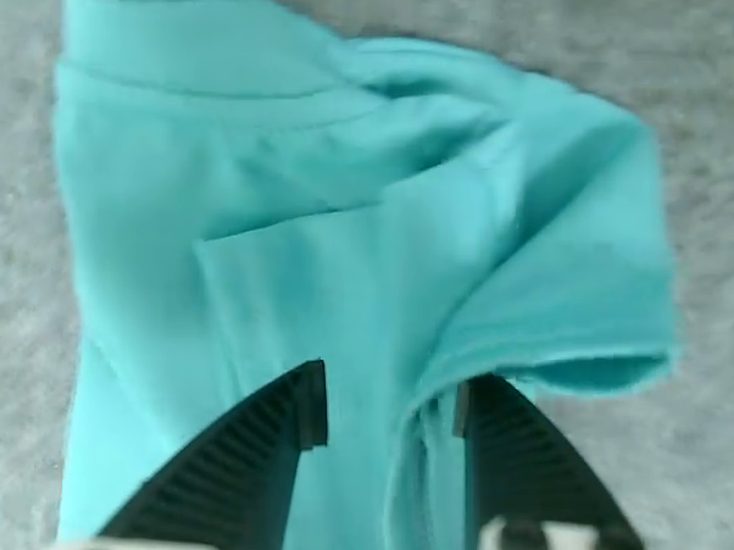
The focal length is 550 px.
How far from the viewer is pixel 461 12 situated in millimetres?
138

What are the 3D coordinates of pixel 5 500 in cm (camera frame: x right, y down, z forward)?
(-12.1, 7.6, 18.2)

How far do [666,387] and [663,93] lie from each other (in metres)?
0.076

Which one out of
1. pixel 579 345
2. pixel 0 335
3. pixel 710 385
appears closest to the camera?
pixel 579 345

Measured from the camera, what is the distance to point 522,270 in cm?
12.4

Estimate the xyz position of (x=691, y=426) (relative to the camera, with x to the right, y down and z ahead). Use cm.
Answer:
(8.8, 4.1, 15.0)

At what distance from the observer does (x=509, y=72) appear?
0.427ft

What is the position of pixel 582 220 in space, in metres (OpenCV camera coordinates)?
(0.047, -0.012, 0.122)

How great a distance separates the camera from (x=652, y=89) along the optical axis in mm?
136

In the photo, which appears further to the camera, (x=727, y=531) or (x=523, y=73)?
(x=727, y=531)

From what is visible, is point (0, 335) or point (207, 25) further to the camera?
point (0, 335)

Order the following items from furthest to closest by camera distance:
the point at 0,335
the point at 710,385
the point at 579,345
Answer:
1. the point at 0,335
2. the point at 710,385
3. the point at 579,345

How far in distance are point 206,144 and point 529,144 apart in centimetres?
7.5

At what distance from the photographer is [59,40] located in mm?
151

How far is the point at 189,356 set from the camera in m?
0.141

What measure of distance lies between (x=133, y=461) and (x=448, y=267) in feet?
0.343

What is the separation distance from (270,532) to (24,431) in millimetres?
126

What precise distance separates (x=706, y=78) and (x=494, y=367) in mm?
87

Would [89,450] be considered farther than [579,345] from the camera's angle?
Yes

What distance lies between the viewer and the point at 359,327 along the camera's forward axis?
0.450ft

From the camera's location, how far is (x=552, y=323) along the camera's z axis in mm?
120

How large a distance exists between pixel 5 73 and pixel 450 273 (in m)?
0.137

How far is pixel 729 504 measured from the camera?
153mm
